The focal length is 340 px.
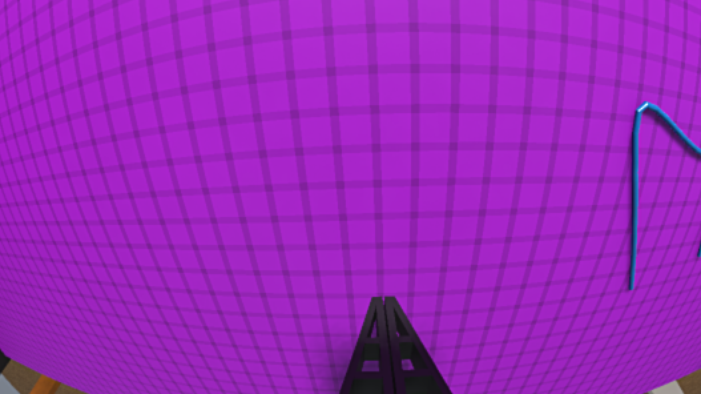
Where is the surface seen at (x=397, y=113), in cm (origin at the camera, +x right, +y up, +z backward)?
(1.7, 3.0, -12.1)

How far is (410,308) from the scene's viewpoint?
16.3 centimetres

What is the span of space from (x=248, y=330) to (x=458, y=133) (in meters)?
0.151

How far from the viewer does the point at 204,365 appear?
0.201 meters

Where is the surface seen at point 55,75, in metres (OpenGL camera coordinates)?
(-0.144, 0.060, -0.116)

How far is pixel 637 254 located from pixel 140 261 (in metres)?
0.279

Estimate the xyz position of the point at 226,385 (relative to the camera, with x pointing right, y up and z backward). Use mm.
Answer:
(-90, -135, -210)

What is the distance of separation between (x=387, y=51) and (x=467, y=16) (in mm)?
31

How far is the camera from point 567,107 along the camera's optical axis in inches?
4.48

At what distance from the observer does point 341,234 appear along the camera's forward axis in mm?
146

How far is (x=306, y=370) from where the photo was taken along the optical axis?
193mm

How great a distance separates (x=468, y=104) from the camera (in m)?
0.118

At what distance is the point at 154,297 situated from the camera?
173mm

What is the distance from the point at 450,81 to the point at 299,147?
61 mm

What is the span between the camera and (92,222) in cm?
15.3

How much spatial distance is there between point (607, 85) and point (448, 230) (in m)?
0.094

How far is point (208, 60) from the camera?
0.376ft

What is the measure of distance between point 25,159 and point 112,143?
0.082 m
